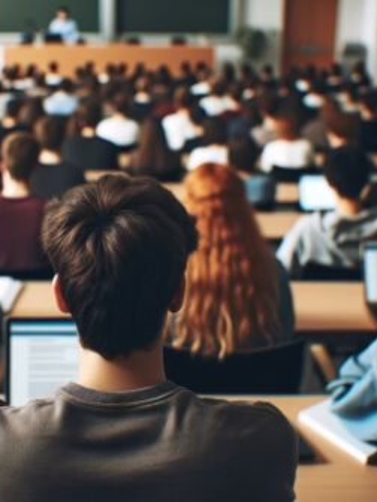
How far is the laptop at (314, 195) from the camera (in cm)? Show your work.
Opposite edges: (316, 174), (316, 211)
True span ≈ 23.2 cm
Apparent span = 211 − 174 = 37 px
Focal length ≈ 750 px
Distance from the camera = focal length × true span ÷ apparent span = 750 × 23.2 ÷ 37 = 470.3 cm
